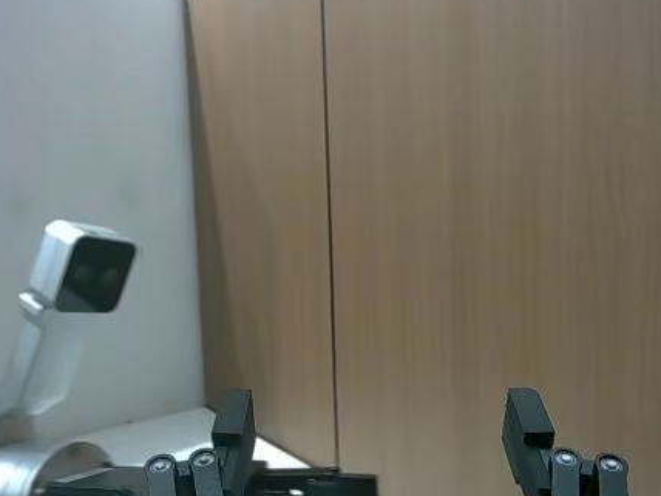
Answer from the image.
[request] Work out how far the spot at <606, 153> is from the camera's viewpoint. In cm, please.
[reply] The depth is 42.5 cm.
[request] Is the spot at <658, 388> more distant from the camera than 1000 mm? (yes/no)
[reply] No.
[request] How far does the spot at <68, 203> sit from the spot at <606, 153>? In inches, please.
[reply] The distance is about 27.4 in.
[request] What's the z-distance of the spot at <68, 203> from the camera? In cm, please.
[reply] The camera is 84.6 cm from the spot at <68, 203>.
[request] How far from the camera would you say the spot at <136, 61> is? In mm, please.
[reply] Depth: 895 mm.
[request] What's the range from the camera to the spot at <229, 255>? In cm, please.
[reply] It's roughly 89.6 cm from the lens.
